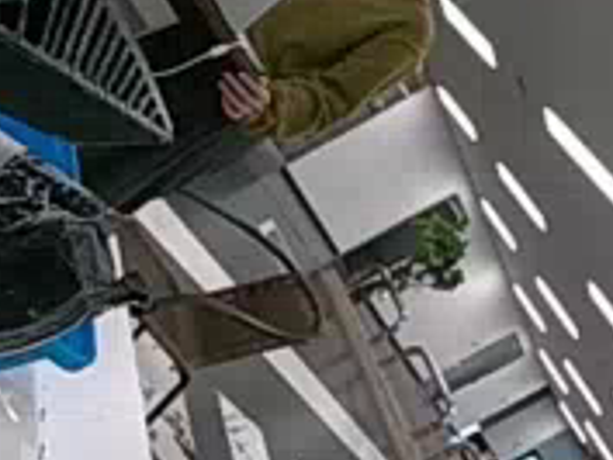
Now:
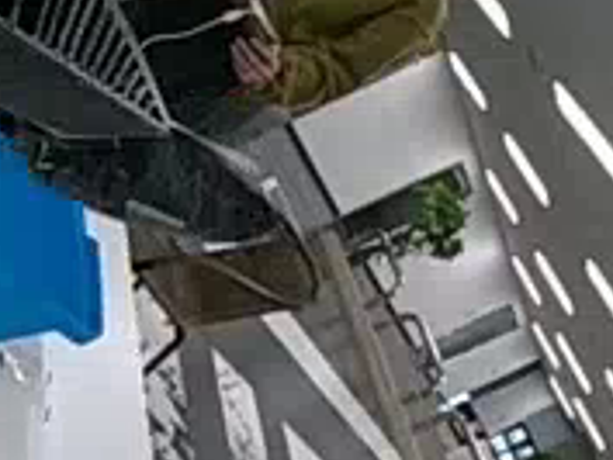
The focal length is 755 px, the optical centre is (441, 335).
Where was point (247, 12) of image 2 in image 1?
[234, 45]
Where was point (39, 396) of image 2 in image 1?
[33, 431]
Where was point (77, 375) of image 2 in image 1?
[73, 407]
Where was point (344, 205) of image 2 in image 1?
[343, 244]
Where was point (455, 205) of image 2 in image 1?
[453, 236]
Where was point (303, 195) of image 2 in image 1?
[302, 237]
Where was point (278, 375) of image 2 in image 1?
[286, 414]
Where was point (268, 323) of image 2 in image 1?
[272, 360]
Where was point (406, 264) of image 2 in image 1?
[408, 298]
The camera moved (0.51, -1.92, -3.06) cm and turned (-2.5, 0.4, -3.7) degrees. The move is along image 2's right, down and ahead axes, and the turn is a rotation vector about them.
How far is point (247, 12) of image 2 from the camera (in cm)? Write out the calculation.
Same point in image 1: (234, 45)
Lens distortion: small
Without the rotation = (234, 45) rotated by (2.5, -0.4, 3.7) degrees = (245, -7)
Parallax in y = -7 - 12 = -19 px
Pixels from centre = -7 - 335 = -342 px
Depth = (focal length * move down - pixels from centre * move ahead) / parallax = (755 * (-1.92) - (-342) * (-3.06)) / (-19) = (-1449.6 - 1046.52) / (-19) = -2496.12 / (-19) = 131.4 cm
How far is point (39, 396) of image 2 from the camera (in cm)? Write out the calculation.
Same point in image 1: (33, 431)
Lens distortion: small
Without the rotation = (33, 431) rotated by (2.5, -0.4, 3.7) degrees = (23, 371)
Parallax in y = 371 - 396 = -25 px
Pixels from centre = 371 - 335 = 36 px
Depth = (focal length * move down - pixels from centre * move ahead) / parallax = (755 * (-1.92) - 36 * (-3.06)) / (-25) = (-1449.6 - (-110.16)) / (-25) = -1339.44 / (-25) = 53.6 cm
